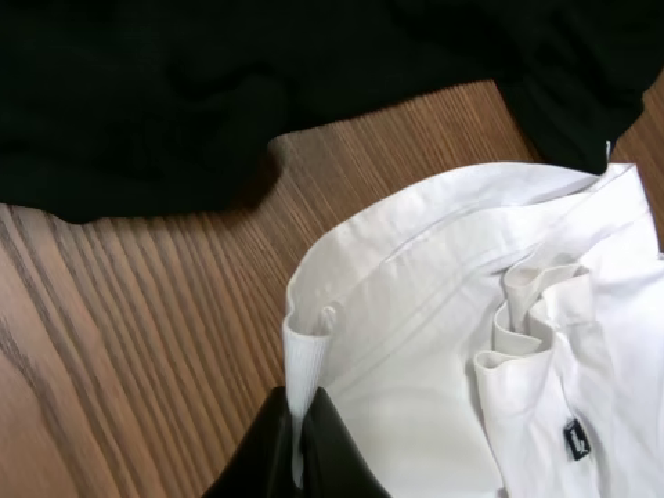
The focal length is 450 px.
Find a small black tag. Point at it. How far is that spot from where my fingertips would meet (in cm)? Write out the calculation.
Where the fingertips would meet: at (297, 409), depth ≈ 9.5 cm
Small black tag: at (573, 433), depth ≈ 22.9 cm
Forward = object depth - fingertip depth = 22.9 - 9.5 = 13.4 cm
Right of the fingertips ≈ 14.1 cm
Down from the fingertips ≈ 6.1 cm
Distance = sqrt(forward^2 + right^2 + down^2) = sqrt(13.4^2 + 14.1^2 + 6.1^2) = 20.4 cm
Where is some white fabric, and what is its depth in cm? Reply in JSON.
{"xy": [482, 296], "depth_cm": 22.9}
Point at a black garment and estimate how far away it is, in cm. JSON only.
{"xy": [87, 109], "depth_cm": 16.8}
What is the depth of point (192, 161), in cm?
17.7
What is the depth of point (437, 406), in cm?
22.2
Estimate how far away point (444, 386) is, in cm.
22.3
